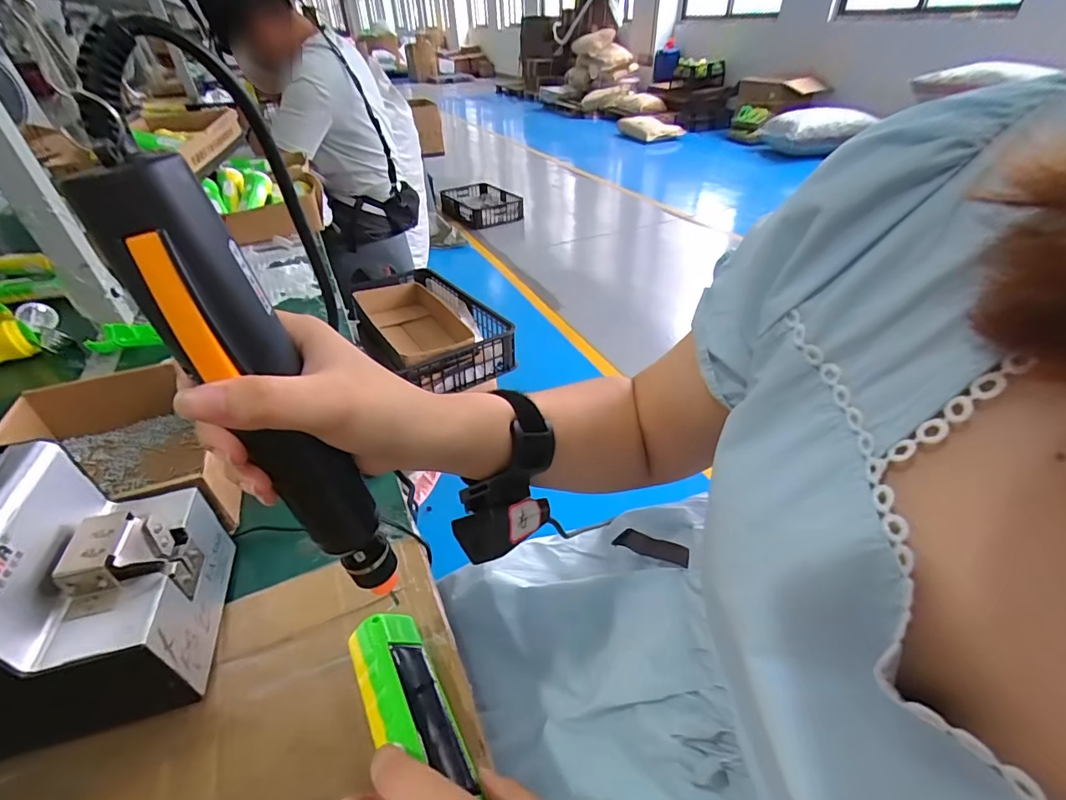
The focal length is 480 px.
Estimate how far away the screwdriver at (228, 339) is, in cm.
22.0
